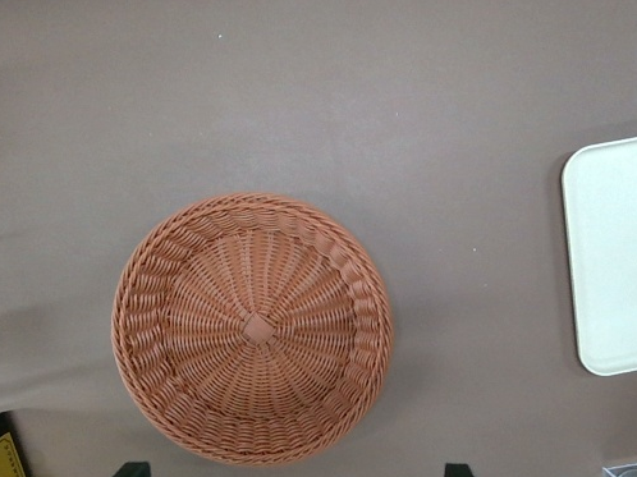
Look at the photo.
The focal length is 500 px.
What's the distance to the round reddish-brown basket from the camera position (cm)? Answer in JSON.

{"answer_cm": 56}

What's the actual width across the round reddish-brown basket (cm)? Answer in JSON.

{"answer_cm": 29}

